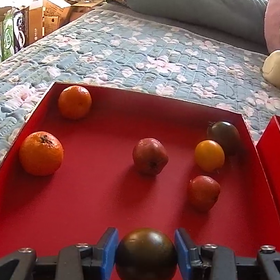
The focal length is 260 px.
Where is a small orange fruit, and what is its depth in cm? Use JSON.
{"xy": [209, 154], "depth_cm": 25.6}
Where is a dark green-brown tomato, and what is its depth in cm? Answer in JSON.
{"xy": [146, 256], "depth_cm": 12.9}
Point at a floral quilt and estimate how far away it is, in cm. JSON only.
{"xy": [129, 46], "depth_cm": 46.8}
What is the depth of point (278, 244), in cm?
19.3
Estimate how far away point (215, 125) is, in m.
0.28
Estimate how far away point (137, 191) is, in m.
0.24
